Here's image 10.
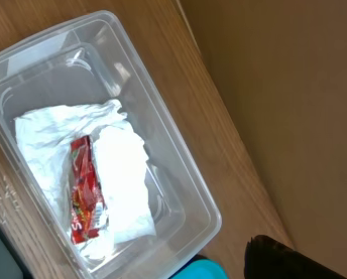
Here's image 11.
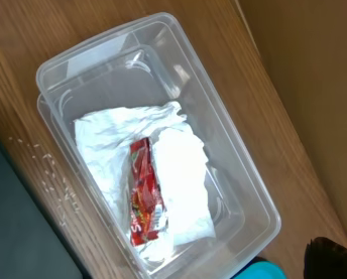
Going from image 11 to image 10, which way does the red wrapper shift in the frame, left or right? left
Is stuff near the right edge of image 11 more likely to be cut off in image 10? no
